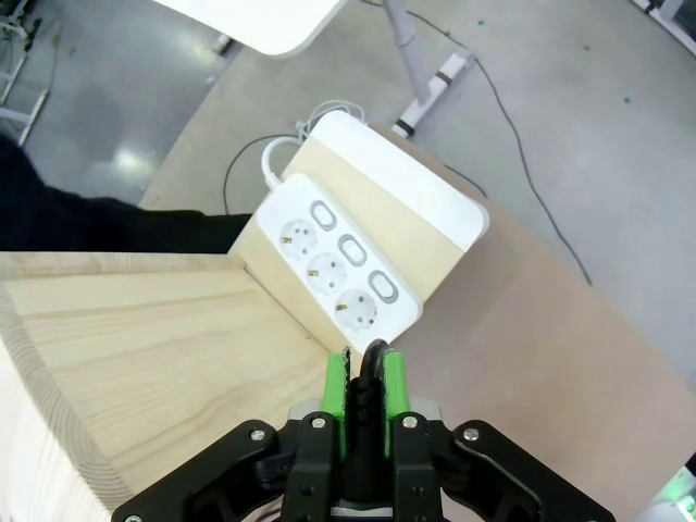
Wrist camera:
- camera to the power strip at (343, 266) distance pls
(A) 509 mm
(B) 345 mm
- (B)
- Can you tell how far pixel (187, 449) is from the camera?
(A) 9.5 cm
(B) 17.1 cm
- (B)
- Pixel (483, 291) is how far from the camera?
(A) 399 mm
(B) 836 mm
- (A)
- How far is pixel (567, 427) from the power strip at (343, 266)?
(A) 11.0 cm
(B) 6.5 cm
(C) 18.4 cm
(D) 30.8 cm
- (D)
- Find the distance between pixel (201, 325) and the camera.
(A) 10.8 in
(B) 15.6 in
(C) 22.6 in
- (A)
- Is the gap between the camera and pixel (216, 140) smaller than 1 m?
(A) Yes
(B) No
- (B)
